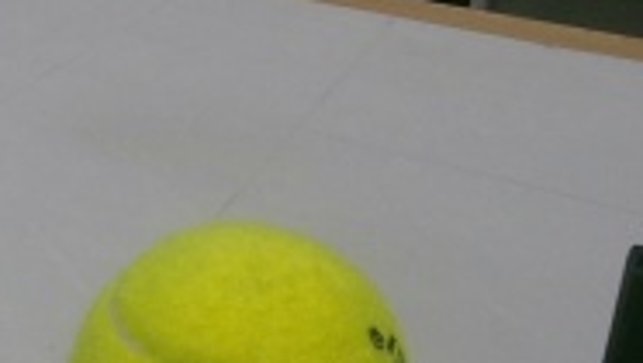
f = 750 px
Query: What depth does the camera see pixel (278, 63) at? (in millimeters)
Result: 367 millimeters.
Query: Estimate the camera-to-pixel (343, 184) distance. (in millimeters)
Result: 279 millimeters.
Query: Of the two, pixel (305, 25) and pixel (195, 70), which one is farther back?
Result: Pixel (305, 25).
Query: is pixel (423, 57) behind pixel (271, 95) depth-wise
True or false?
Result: True.
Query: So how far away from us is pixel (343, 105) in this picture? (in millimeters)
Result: 335 millimeters.
